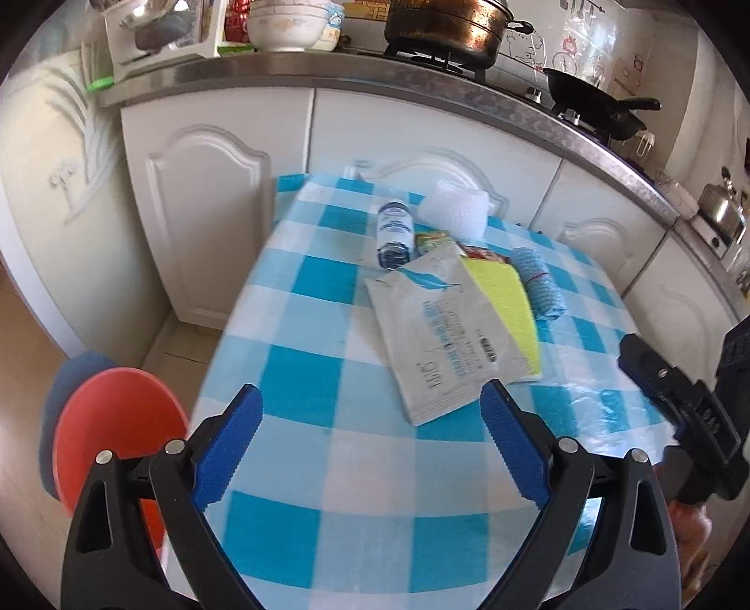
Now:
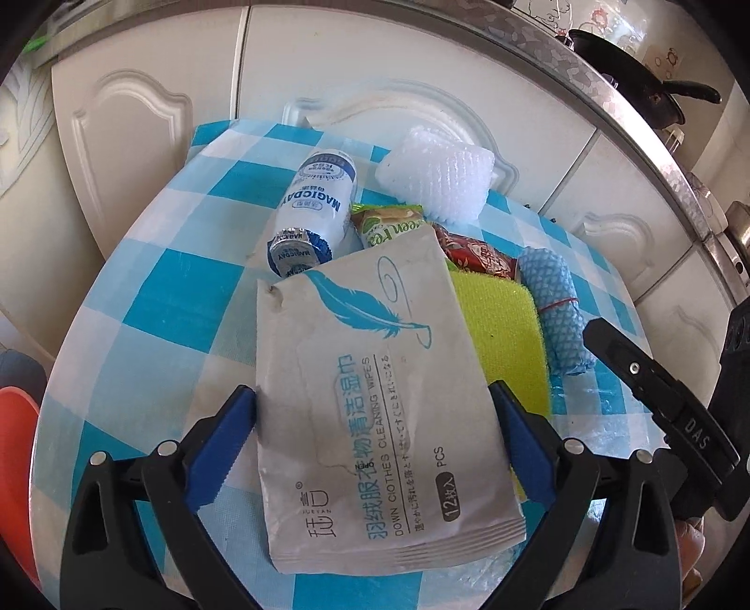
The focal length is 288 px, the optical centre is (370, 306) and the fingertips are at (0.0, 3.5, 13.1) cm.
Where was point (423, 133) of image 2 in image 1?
[444, 185]
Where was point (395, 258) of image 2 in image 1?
[439, 257]
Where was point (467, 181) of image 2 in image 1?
[474, 212]
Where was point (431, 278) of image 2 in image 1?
[456, 263]
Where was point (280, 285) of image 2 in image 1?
[383, 277]
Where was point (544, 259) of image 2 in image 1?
[524, 253]
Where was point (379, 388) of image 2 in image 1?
[445, 312]
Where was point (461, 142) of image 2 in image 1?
[467, 187]
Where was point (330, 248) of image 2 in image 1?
[409, 253]
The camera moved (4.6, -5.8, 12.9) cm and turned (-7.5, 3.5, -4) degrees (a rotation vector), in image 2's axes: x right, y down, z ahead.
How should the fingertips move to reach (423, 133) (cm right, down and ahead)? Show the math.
Same point in image 1: (444, 185)
Lens distortion: too large to triangulate
Depth ≈ 19.2 cm
Right of the camera ≈ 4.0 cm
Down from the camera ≈ -13.4 cm
From the fingertips = (right, down, depth) - fingertips = (4.0, -13.4, 19.2) - (0.0, 3.5, 13.1) = (4.0, -16.9, 6.1) cm
If I closed now, would that point be between the fingertips? no
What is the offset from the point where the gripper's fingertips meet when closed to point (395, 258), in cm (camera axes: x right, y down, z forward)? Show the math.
Same point in image 1: (439, 257)
Lens distortion: too large to triangulate
Depth ≈ 12.1 cm
Right of the camera = (x - centre x) × depth / focal length = (395 - 370) × 12.1 / 288 = 1.1 cm
Down from the camera = (y - centre y) × depth / focal length = (258 - 306) × 12.1 / 288 = -2.0 cm
From the fingertips = (right, down, depth) - fingertips = (1.1, -2.0, 12.1) - (0.0, 3.5, 13.1) = (1.1, -5.5, -1.0) cm
If I closed now, would that point be between the fingertips? no
